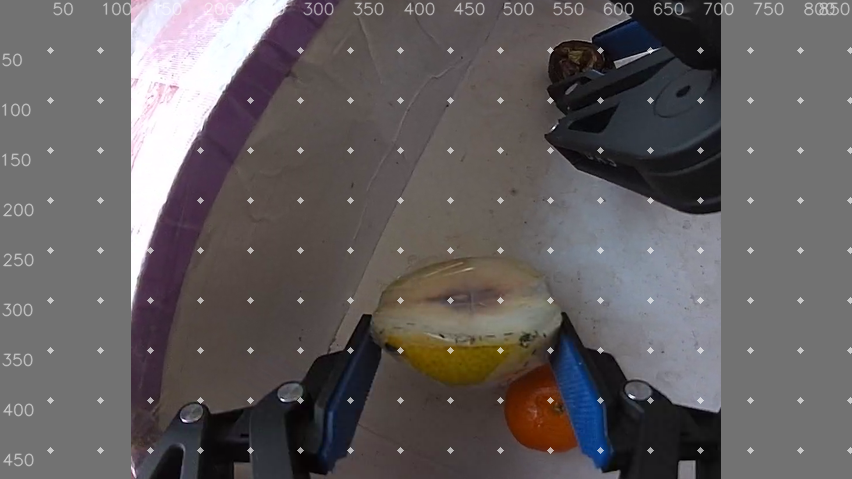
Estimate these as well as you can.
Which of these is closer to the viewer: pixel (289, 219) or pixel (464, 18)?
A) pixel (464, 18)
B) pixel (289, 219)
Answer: B
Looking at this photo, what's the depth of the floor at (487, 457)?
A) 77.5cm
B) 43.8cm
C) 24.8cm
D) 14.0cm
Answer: D
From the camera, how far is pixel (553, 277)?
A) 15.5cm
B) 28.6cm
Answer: A
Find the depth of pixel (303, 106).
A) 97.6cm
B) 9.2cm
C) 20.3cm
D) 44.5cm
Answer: B
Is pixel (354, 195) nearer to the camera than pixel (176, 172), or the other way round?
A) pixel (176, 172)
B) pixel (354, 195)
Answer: A
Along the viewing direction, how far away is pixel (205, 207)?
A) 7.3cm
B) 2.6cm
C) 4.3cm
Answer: A
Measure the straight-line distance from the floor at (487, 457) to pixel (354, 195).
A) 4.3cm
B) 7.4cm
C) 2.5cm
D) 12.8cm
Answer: D
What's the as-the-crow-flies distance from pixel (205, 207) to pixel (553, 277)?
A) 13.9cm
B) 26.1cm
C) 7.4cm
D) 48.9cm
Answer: A
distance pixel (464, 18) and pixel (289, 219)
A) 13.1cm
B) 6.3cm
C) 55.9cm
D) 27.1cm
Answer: A
